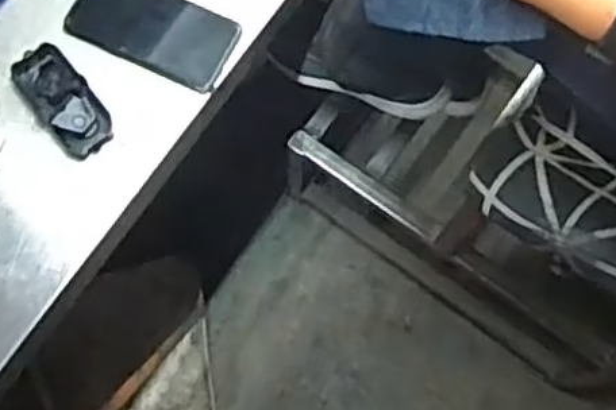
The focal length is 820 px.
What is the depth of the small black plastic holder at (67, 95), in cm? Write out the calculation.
Edges: (28, 51), (97, 151)
Physical size ≈ 11.5 cm
Apparent size = √((97 − 28)² + (151 − 51)²) = 121 px
Depth = focal length × physical size ÷ apparent size = 820 × 11.5 ÷ 121 = 77.9 cm
